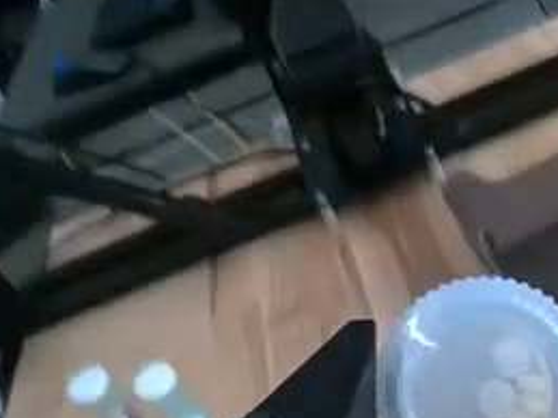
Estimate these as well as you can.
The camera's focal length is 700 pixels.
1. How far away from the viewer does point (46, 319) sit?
68.5 cm
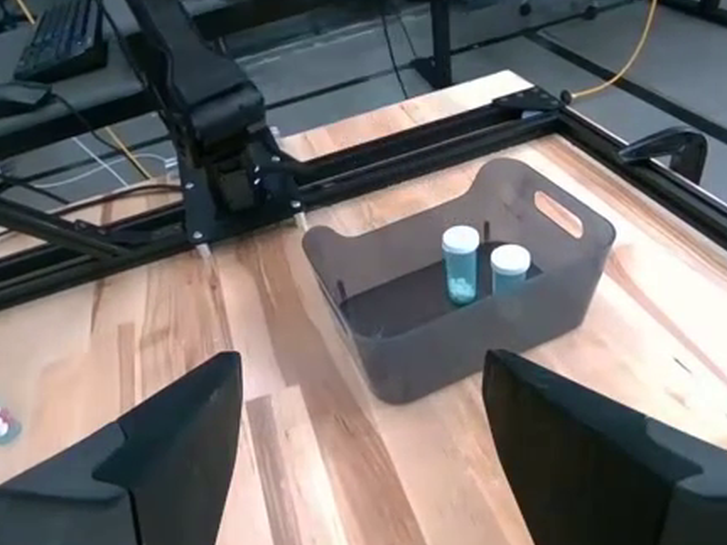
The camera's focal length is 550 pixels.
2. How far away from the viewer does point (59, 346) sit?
48.1 cm
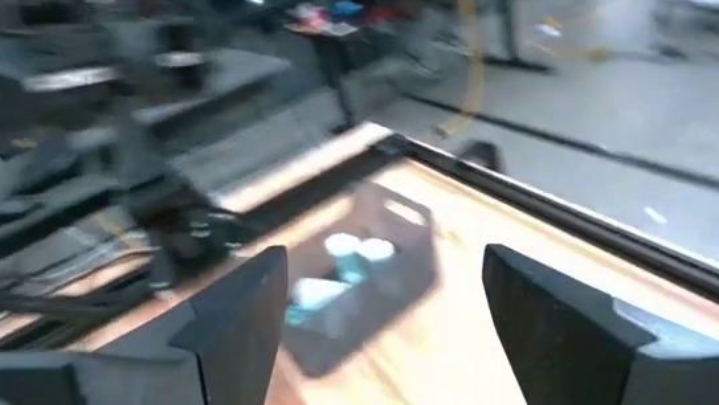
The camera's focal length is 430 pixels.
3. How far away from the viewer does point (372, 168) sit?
68.1 cm
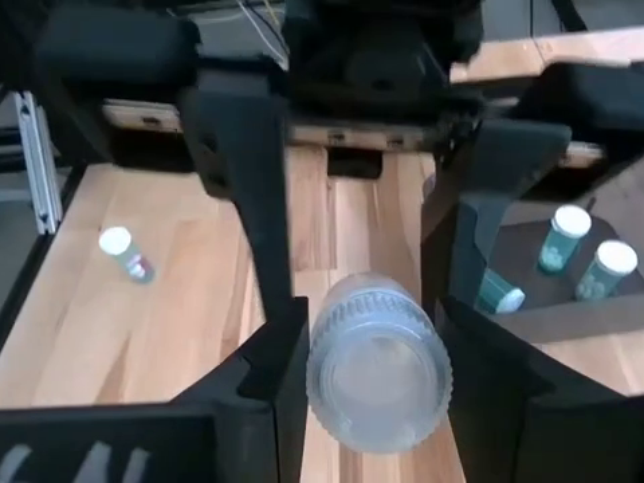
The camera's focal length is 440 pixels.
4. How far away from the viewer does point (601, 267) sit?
31.2 cm
